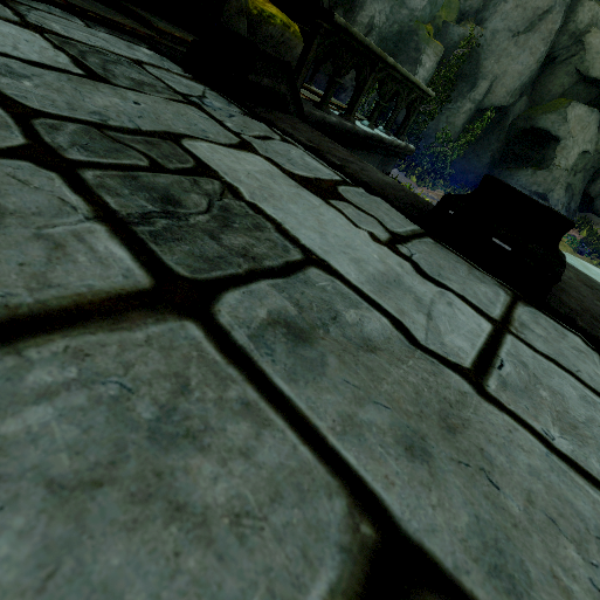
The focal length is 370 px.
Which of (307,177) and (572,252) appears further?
(572,252)

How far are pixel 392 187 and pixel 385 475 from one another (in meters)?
2.23

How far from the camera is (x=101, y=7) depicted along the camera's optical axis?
3036 mm

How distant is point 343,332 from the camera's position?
3.00 ft

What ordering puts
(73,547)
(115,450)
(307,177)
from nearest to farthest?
1. (73,547)
2. (115,450)
3. (307,177)

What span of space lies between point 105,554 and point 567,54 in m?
19.2

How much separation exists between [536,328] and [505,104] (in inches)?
661

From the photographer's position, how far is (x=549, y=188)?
14.1 meters

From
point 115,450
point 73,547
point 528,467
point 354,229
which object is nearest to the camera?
point 73,547

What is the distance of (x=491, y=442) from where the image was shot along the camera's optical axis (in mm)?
820

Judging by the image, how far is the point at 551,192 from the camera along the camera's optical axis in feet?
46.4

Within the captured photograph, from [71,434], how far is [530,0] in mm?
19107

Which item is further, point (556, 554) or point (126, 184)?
point (126, 184)

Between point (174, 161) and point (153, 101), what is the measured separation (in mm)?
727

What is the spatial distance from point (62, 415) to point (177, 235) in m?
0.53

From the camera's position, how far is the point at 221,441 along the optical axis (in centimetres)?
53

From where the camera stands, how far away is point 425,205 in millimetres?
2548

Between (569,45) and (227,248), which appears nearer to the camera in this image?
(227,248)

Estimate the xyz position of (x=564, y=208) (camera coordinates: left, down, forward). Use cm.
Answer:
(-1078, -377, 1549)

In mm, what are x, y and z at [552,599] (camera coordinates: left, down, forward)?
(-374, 443, 589)

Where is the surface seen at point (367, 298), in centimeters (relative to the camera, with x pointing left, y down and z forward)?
(-20, -1, 110)

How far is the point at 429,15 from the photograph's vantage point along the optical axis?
45.4ft

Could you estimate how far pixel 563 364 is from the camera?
140 cm
